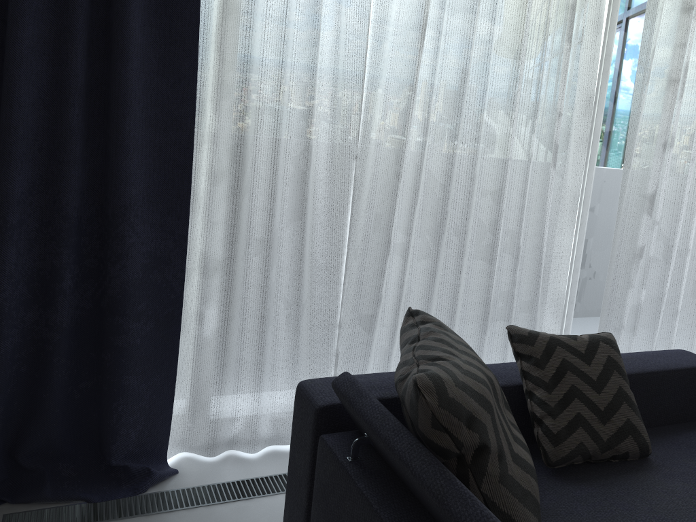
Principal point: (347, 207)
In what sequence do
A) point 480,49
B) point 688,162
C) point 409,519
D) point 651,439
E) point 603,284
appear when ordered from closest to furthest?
point 409,519 < point 651,439 < point 480,49 < point 688,162 < point 603,284

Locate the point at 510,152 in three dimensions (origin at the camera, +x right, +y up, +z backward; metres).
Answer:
(0.66, 0.22, -2.43)

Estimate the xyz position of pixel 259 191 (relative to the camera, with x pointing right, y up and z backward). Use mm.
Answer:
(-311, 56, -2105)

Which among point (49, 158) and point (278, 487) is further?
point (278, 487)

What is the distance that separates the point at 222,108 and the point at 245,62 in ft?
0.58

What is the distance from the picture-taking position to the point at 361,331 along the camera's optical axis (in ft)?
7.63

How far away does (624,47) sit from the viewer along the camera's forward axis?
2.87m

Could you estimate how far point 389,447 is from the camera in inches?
48.8

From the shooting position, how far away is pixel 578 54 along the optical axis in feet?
8.29

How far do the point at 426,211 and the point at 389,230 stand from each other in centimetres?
22

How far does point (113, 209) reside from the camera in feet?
5.97

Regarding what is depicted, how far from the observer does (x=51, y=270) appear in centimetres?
179

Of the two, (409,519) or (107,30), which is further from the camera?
(107,30)

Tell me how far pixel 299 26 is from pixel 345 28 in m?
0.17

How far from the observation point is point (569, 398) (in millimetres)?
1735

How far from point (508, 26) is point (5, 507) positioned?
2.40 metres

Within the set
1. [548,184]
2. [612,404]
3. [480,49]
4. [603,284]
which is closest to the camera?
[612,404]

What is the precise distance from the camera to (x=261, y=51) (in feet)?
6.73

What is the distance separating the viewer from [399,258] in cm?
235

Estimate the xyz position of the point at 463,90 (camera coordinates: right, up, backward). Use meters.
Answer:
(0.44, 0.45, -2.30)

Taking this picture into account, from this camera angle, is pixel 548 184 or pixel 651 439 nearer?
pixel 651 439

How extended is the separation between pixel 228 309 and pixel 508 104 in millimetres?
1353

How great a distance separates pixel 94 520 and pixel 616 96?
9.10 feet
